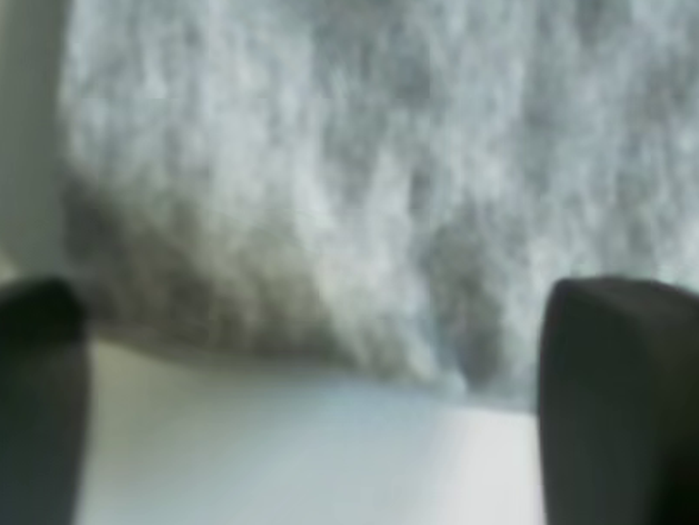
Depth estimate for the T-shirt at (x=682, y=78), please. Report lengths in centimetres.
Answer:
15.2
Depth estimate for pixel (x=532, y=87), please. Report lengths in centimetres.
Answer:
14.5
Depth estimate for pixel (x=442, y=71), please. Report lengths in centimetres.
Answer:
14.1
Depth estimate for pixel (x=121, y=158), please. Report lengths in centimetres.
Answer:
12.5
